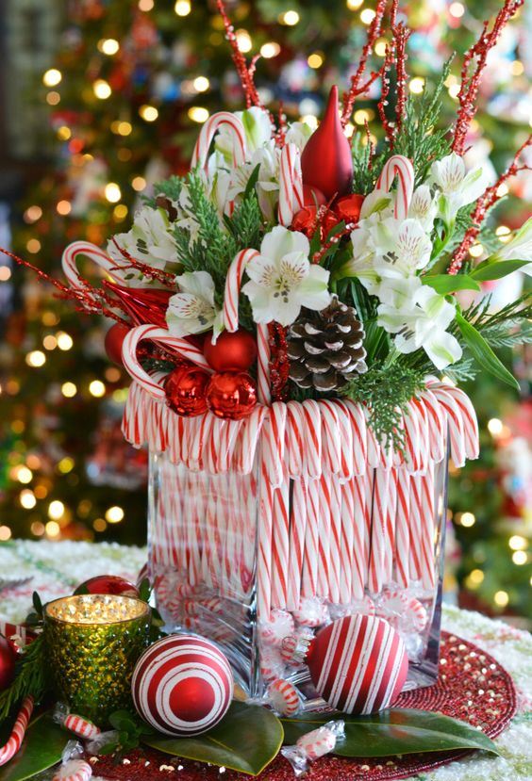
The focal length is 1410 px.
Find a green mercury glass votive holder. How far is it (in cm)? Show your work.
Position in the image: (95, 650)
Opposite edges: (89, 718), (100, 594)
Size in pixels = √((100 − 89)² + (718 − 594)²) = 124 px
Real size ≈ 7.5 cm
Distance from the camera = focal length × real size / size in pixels = 1410 × 7.5 / 124 = 85.3 cm
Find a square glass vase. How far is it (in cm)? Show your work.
Position in the image: (298, 546)
Opposite edges: (148, 538), (442, 558)
Size in pixels = √((442 − 148)² + (558 − 538)²) = 295 px
Real size ≈ 19.0 cm
Distance from the camera = focal length × real size / size in pixels = 1410 × 19.0 / 295 = 90.8 cm
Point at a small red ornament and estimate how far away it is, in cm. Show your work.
Position in the image: (328, 154)
Opposite edges: (327, 200), (334, 86)
Size in pixels = √((334 − 327)² + (200 − 86)²) = 114 px
Real size ≈ 7.4 cm
Distance from the camera = focal length × real size / size in pixels = 1410 × 7.4 / 114 = 91.5 cm
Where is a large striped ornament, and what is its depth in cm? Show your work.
Position in the image: (182, 685)
Opposite edges: (142, 717), (222, 653)
Size in pixels = √((222 − 142)² + (717 − 653)²) = 102 px
Real size ≈ 6.0 cm
Distance from the camera = focal length × real size / size in pixels = 1410 × 6.0 / 102 = 82.9 cm
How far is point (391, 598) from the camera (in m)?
0.932
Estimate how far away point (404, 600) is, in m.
0.934
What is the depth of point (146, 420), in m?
0.943
